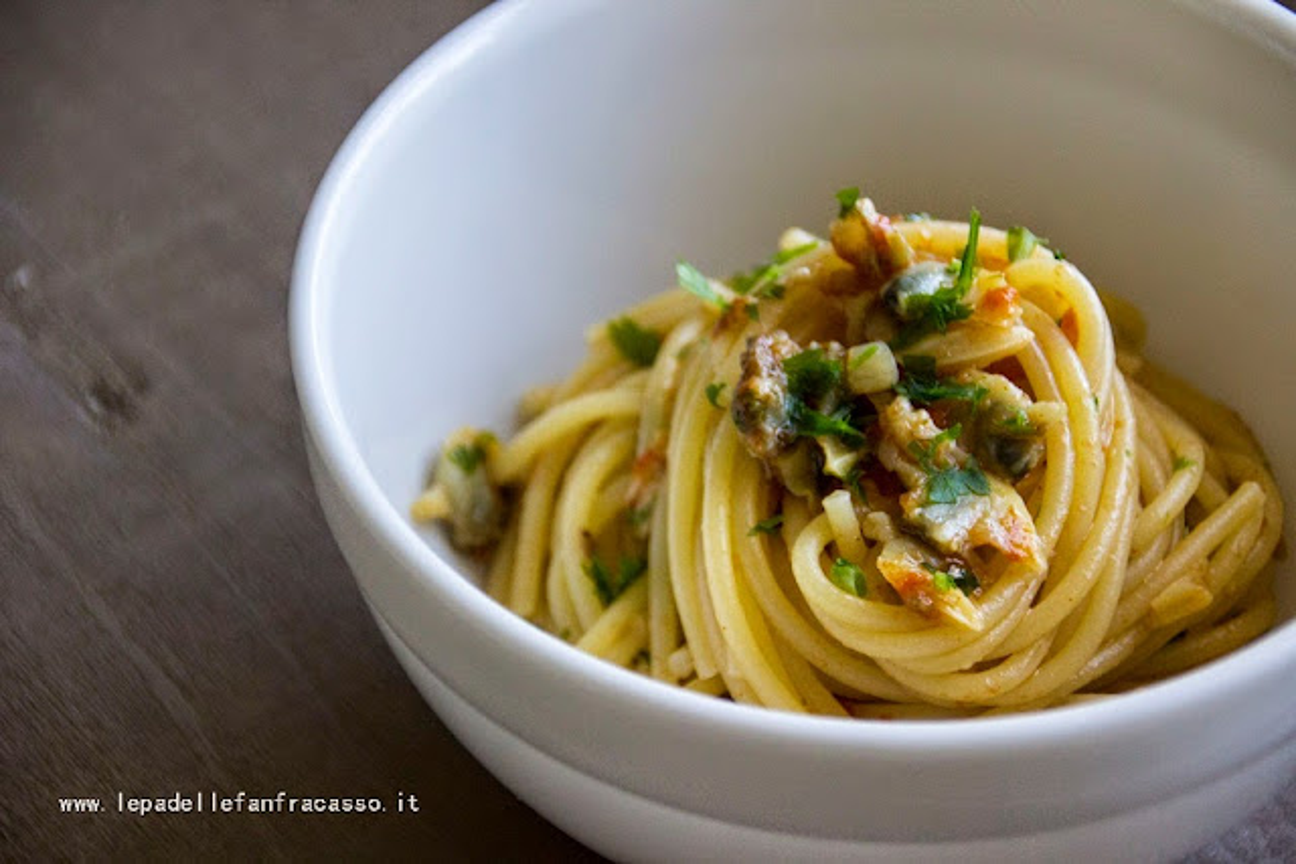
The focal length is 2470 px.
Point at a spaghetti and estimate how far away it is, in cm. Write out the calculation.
Pixel: (875, 482)
Opposite edges: (438, 470), (1276, 494)
Span in pixels = sqrt((1276 - 438)^2 + (494 - 470)^2) = 838 px
True span ≈ 11.0 cm
Distance from the camera = focal length * true span / span in pixels = 2470 * 11.0 / 838 = 32.4 cm
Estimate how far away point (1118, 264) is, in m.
0.368
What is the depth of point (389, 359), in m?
0.344
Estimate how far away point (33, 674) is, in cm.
35.3
